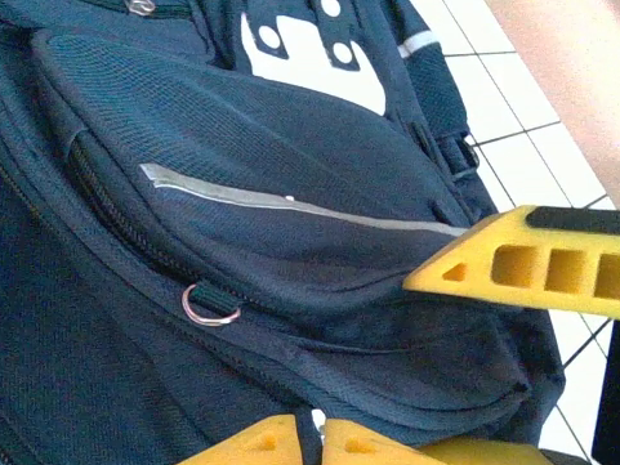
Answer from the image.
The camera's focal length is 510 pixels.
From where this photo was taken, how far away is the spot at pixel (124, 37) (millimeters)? Roughly 230mm from the viewpoint.
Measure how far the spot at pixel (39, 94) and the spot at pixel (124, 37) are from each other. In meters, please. That's roughly 0.091m.
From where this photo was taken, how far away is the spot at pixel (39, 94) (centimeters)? I'd estimate 15.2cm.
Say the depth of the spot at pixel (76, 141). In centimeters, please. 14.1cm.
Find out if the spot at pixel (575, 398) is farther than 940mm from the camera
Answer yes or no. no
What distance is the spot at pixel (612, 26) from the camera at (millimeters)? That's 605mm.
